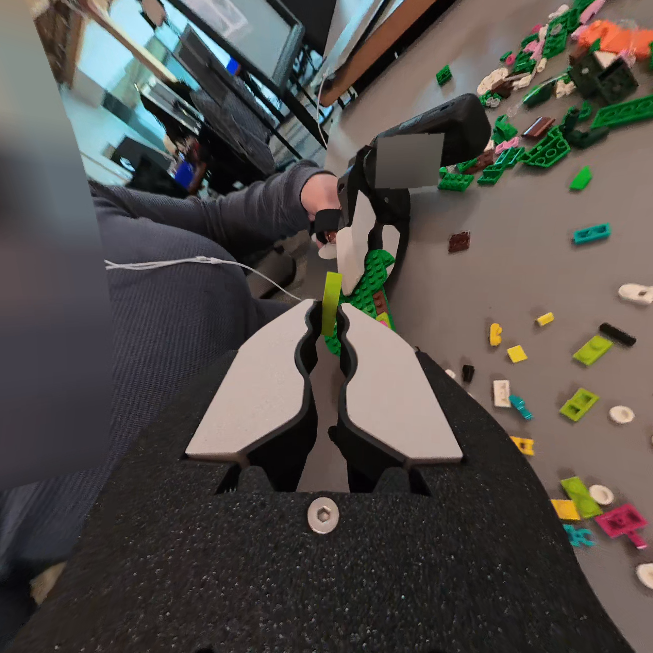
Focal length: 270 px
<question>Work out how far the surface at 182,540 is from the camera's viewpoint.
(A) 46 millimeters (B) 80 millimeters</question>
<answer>(A) 46 millimeters</answer>
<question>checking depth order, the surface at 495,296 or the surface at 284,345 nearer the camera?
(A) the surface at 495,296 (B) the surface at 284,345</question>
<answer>(B) the surface at 284,345</answer>
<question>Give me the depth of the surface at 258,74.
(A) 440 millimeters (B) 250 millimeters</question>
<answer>(A) 440 millimeters</answer>
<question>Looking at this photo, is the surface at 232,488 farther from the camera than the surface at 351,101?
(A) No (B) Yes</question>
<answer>(A) No</answer>
